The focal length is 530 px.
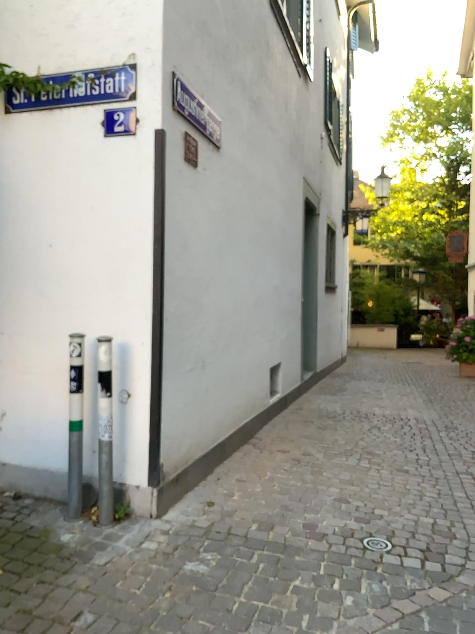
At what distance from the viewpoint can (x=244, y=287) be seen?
188 inches

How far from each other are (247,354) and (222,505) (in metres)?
1.88

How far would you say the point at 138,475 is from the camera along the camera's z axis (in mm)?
2996

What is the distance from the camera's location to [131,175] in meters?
3.04

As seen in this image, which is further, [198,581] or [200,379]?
[200,379]

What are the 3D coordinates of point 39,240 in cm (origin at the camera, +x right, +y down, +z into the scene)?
(-119, -42, 324)

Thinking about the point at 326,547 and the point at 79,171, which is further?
the point at 79,171

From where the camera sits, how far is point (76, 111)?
124 inches

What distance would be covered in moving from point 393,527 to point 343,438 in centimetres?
195

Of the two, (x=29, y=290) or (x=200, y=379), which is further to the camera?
(x=200, y=379)

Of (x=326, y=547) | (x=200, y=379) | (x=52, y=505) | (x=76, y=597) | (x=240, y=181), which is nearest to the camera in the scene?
(x=76, y=597)

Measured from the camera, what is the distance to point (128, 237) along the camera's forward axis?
120 inches

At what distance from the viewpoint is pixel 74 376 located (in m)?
3.15

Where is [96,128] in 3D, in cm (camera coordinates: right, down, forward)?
(-82, -106, 311)

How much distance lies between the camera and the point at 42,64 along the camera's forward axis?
3.21 m

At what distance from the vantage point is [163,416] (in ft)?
10.2

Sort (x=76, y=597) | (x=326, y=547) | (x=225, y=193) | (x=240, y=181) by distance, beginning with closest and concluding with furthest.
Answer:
1. (x=76, y=597)
2. (x=326, y=547)
3. (x=225, y=193)
4. (x=240, y=181)

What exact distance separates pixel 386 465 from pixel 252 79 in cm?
357

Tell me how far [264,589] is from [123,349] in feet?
4.78

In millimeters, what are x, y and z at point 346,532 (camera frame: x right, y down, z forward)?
(599, 1210, 2906)

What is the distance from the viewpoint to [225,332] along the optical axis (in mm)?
4238

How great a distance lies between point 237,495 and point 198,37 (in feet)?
9.90

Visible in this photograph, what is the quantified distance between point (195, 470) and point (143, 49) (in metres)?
2.66
